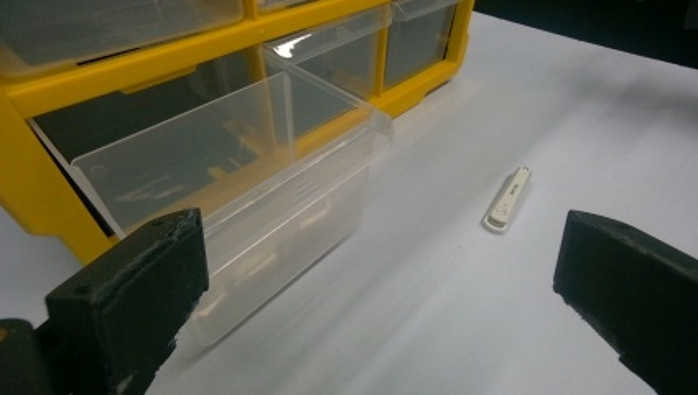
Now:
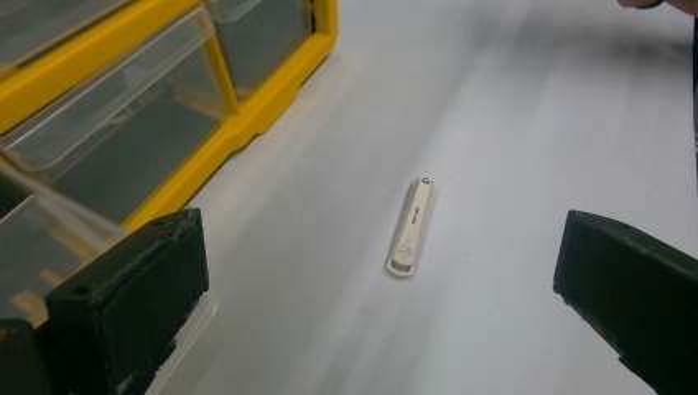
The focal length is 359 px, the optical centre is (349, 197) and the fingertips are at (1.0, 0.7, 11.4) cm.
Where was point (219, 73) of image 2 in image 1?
[380, 58]
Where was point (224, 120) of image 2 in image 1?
[368, 98]
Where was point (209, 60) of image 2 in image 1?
[376, 46]
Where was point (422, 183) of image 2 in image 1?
[522, 169]
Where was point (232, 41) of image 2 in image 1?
[394, 42]
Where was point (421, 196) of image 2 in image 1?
[520, 177]
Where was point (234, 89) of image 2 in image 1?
[384, 76]
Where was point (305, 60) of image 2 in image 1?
[433, 75]
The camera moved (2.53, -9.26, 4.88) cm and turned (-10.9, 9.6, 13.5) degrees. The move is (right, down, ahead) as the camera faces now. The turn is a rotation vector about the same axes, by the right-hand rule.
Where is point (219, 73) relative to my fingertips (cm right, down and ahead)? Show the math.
Match in image 1: (380, 58)
Lens distortion: small
With the camera's turn undone = (380, 58) rotated by (10.9, -9.6, -13.5) degrees = (274, -25)
Disparity in y = -25 - 73 = -98 px
Pixels from centre = -25 - 197 = -222 px
Depth = (focal length × move down - pixels from centre × move ahead) / disparity = (359 × (-9.26) - (-222) × 4.88) / (-98) = (-3324.34 - (-1083.36)) / (-98) = -2240.98 / (-98) = 22.9 cm
Right of the camera = (x - centre x) × depth / focal length = (219 - 349) × 22.9 / 359 = -8.3 cm
Down from the camera = (y - centre y) × depth / focal length = (73 - 197) × 22.9 / 359 = -7.9 cm
Offset = (right, down, depth) - fingertips = (-8.3, -7.9, 22.9) - (1.0, 0.7, 11.4) = (-9.3, -8.6, 11.5) cm
Would closing now pinch that exact spot? no
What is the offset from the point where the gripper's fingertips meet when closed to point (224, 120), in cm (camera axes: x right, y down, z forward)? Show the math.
Match in image 1: (368, 98)
Lens distortion: small
With the camera's turn undone = (368, 98) rotated by (10.9, -9.6, -13.5) degrees = (273, 24)
Disparity in y = 24 - 120 = -96 px
Pixels from centre = 24 - 197 = -173 px
Depth = (focal length × move down - pixels from centre × move ahead) / disparity = (359 × (-9.26) - (-173) × 4.88) / (-96) = (-3324.34 - (-844.24)) / (-96) = -2480.1 / (-96) = 25.8 cm
Right of the camera = (x - centre x) × depth / focal length = (224 - 349) × 25.8 / 359 = -9.0 cm
Down from the camera = (y - centre y) × depth / focal length = (120 - 197) × 25.8 / 359 = -5.5 cm
Offset = (right, down, depth) - fingertips = (-9.0, -5.5, 25.8) - (1.0, 0.7, 11.4) = (-10.0, -6.2, 14.4) cm
Would closing now pinch that exact spot? no
